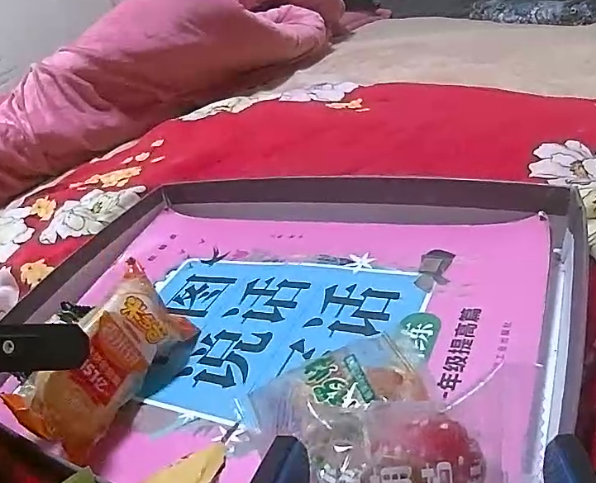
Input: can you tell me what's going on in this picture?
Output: a dark-rimmed tray holds a few wrapped snacks on top of a pink and blue sheet with chinese writing, with black gripper parts showing at the edges.
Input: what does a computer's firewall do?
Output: filters network traffic
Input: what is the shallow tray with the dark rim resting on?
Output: it's resting on a red floral cover spread over what looks like a bed.
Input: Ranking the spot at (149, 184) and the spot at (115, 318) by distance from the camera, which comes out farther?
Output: the spot at (149, 184)
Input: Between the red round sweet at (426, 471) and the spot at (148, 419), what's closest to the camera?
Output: the red round sweet at (426, 471)
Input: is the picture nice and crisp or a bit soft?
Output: it's a bit soft and grainy, though the big lettering is still readable.
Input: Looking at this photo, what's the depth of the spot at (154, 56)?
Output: 79.1 centimeters
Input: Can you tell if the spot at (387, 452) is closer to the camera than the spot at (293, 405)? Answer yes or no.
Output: yes
